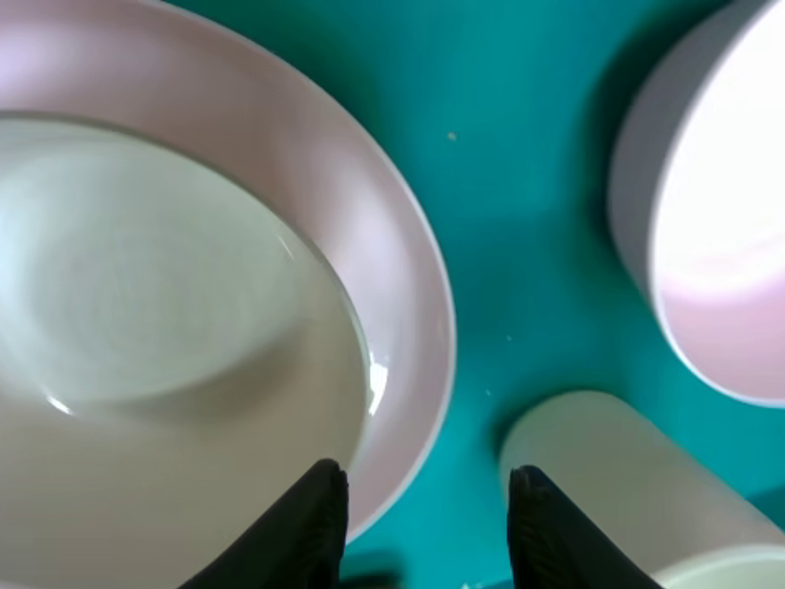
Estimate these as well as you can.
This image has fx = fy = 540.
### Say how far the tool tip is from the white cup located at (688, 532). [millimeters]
76

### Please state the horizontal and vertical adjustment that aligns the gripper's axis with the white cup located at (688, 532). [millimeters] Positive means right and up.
[64, -36]

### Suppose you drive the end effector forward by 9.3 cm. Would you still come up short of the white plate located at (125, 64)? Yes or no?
no

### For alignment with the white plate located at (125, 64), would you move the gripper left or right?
left

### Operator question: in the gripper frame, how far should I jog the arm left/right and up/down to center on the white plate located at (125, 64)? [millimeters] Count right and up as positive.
[-73, 66]

